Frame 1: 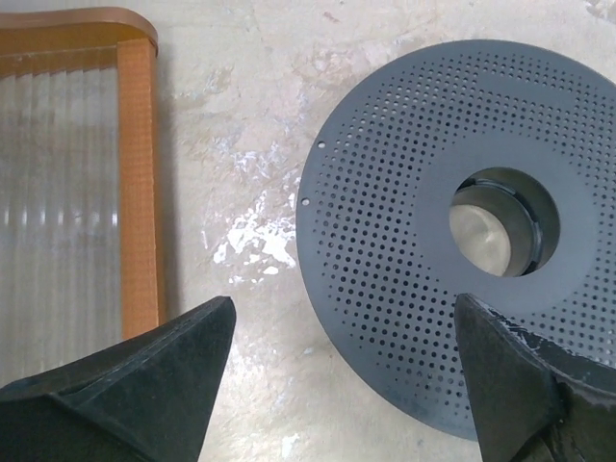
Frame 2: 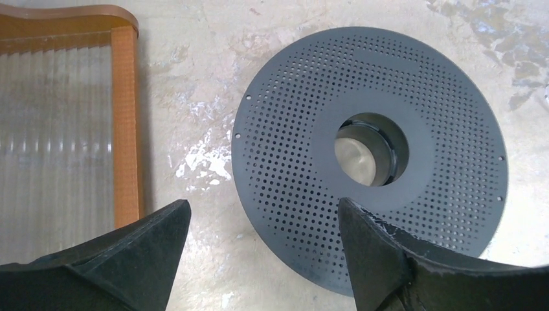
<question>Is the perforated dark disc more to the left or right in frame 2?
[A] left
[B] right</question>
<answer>[B]</answer>
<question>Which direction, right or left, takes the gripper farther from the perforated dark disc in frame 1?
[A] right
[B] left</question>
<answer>[B]</answer>
